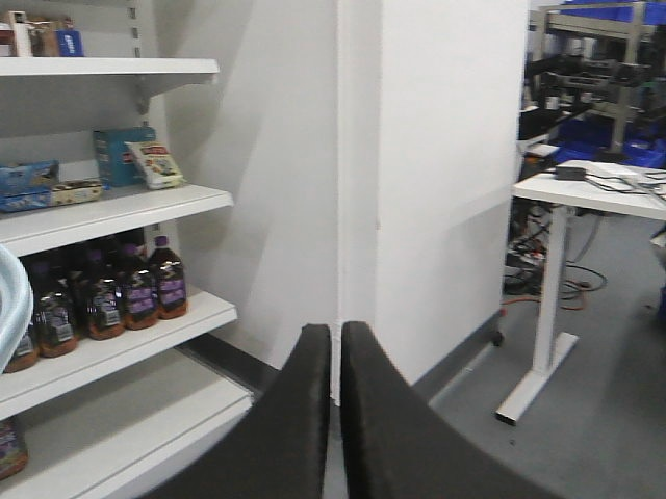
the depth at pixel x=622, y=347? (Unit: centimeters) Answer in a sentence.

From the viewpoint of this photo, pixel x=622, y=347 is 195.0 centimeters away.

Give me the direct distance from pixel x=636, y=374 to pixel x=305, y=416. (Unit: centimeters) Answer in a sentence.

The distance from pixel x=636, y=374 to pixel x=305, y=416 is 205.4 centimeters.

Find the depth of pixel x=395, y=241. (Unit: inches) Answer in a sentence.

Pixel x=395, y=241 lies at roughly 53.8 inches from the camera.

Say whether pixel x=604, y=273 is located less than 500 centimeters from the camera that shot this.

yes

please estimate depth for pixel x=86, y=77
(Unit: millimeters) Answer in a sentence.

Measured from the camera, pixel x=86, y=77 is 1345 millimeters away.

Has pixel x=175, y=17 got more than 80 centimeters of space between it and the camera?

yes

